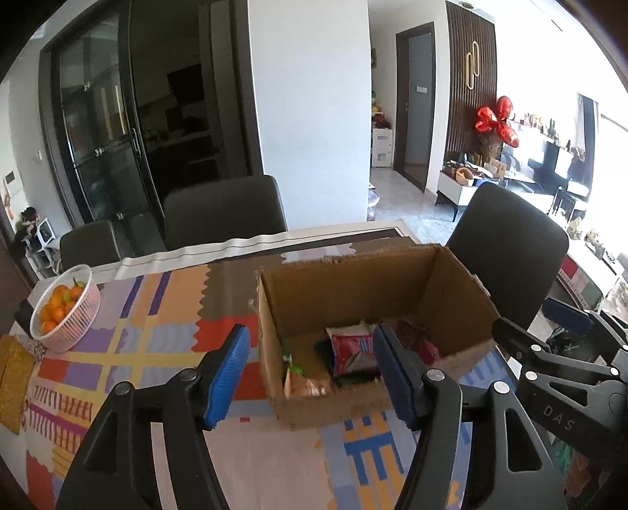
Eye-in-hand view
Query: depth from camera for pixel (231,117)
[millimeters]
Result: ~1112mm.
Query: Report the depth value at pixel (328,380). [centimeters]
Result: ~28.2cm.
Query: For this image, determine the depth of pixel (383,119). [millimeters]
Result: ~2952mm.
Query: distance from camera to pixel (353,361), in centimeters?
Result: ~28.2cm.
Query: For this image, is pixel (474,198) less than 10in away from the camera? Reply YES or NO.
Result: NO.
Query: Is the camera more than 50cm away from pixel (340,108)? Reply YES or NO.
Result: YES.
